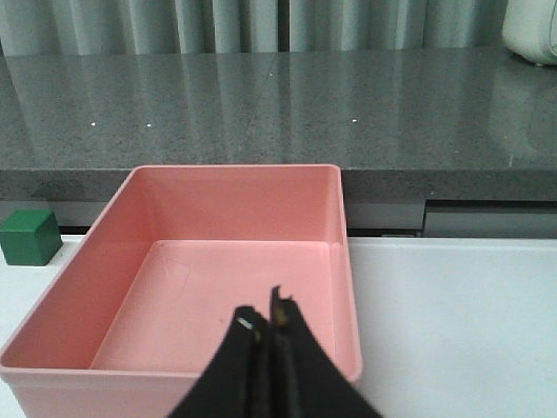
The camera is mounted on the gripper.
1. Guess how far the pink bin at pixel (189, 356) is from the lens.
47.1 cm
2. What's the camera's distance to the surface at (332, 15)?
112.4 cm
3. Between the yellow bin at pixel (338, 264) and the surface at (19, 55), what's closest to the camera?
No yellow bin in view, so I can't say.
